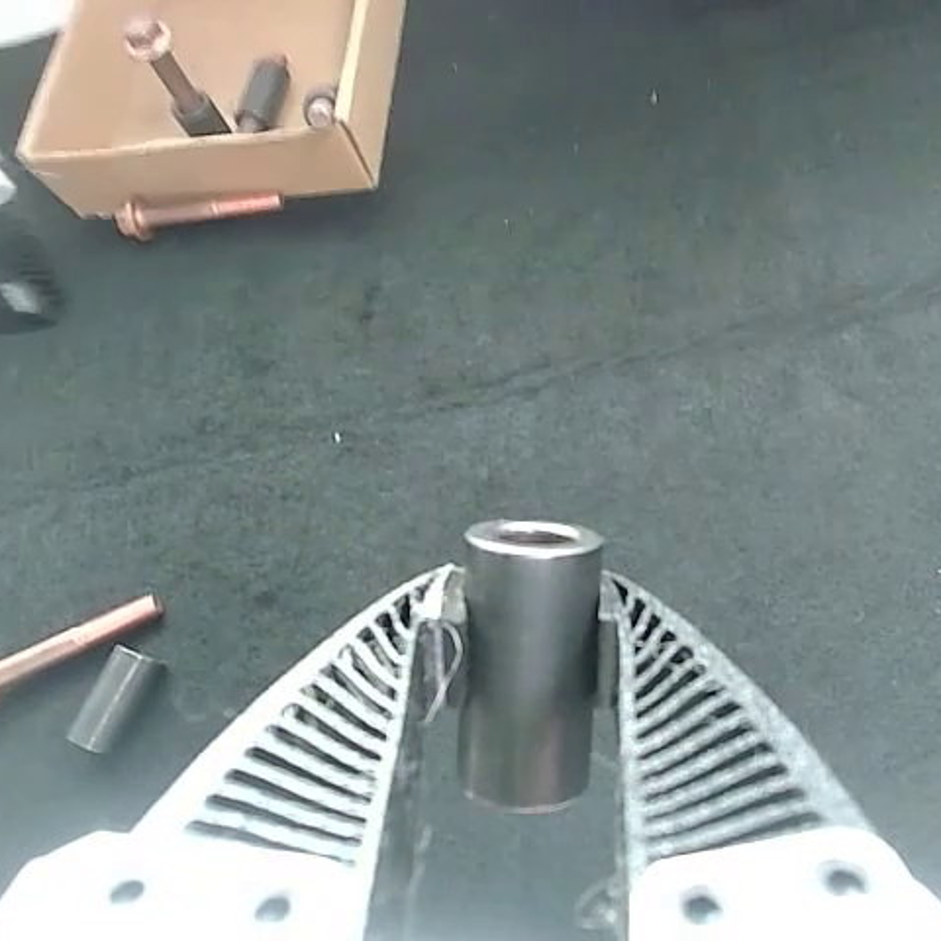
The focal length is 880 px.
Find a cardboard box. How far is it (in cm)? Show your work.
Pixel: (365, 118)
Endpoints: (26, 119), (387, 119)
Size in pixels = 387 - 26 = 361 px
True size ~ 16.2 cm
Depth = focal length * true size / size in pixels = 880 * 16.2 / 361 = 39.5 cm
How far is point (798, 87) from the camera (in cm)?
38.3
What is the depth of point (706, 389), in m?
0.326
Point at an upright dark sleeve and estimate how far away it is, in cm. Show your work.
Pixel: (534, 657)
Endpoints: (465, 664), (600, 669)
Size in pixels = sqrt((600 - 465)**2 + (669 - 664)**2) = 135 px
True size ~ 2.0 cm
Depth = focal length * true size / size in pixels = 880 * 2.0 / 135 = 13.0 cm
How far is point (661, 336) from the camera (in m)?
0.340
